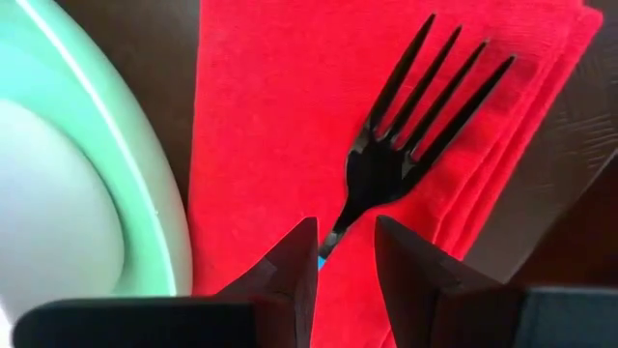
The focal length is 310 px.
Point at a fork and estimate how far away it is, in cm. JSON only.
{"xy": [384, 173], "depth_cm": 10.6}
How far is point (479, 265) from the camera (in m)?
0.11
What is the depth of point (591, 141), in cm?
8.8
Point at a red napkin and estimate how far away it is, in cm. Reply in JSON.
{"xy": [299, 56], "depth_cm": 10.5}
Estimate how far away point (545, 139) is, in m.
0.09
